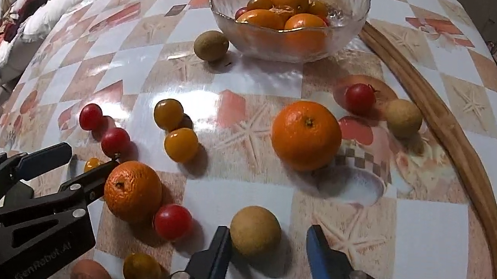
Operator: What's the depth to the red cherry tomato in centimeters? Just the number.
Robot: 11.5
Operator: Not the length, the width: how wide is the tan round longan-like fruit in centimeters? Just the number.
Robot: 2.5
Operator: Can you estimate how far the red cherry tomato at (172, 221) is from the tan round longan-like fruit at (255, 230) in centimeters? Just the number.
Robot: 4.5
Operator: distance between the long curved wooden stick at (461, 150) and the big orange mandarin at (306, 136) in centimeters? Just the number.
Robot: 12.0
